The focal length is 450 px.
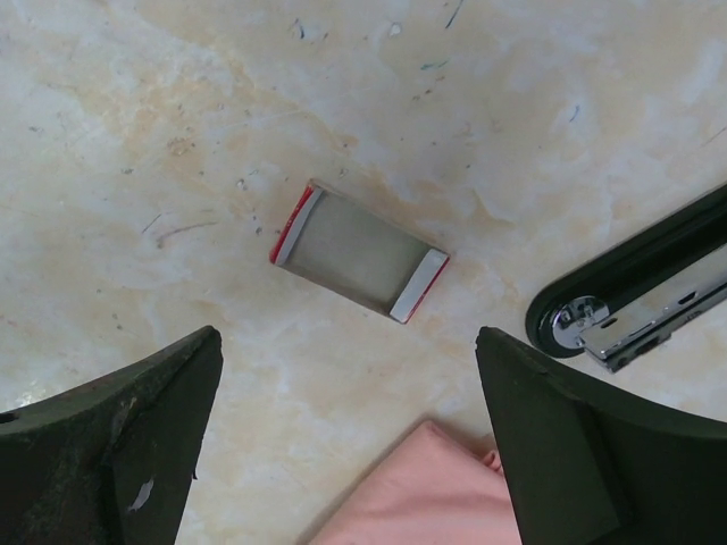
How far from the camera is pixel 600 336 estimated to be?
0.193 m

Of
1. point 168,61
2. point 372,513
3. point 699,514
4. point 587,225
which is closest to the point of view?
point 699,514

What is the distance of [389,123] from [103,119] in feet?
0.352

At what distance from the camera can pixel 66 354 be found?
195 millimetres

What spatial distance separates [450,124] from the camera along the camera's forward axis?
0.180 metres

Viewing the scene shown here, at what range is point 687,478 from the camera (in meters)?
0.056

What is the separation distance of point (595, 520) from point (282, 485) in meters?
0.195

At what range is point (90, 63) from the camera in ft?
0.512

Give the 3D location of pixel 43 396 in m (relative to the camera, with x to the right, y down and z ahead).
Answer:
(-0.146, 0.055, 0.201)

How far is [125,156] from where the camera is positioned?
0.169 m

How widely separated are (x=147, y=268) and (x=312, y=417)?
4.19 inches

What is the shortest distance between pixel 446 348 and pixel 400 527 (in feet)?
0.328

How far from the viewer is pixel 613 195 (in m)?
0.202

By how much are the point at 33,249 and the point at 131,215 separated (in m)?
0.042

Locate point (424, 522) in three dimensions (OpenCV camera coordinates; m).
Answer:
(0.032, 0.130, 0.233)

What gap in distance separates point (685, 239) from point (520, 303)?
0.081 m

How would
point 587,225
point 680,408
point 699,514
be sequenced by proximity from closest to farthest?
point 699,514 < point 587,225 < point 680,408

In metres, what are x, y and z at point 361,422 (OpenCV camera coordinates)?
(-0.001, 0.076, 0.230)

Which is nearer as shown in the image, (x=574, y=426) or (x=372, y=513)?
(x=574, y=426)

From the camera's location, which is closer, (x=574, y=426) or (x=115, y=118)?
(x=574, y=426)

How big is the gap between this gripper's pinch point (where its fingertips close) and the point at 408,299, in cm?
6.4

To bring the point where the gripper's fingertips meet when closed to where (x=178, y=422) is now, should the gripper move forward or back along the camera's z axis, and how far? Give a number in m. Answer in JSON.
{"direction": "back", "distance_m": 0.038}

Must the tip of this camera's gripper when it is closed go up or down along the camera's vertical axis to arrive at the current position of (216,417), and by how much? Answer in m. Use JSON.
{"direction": "down", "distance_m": 0.049}

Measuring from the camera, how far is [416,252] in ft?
0.653

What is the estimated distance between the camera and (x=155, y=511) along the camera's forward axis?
98mm

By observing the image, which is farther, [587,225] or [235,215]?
[587,225]

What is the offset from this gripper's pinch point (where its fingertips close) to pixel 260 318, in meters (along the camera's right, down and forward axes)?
(-0.043, -0.001, 0.052)
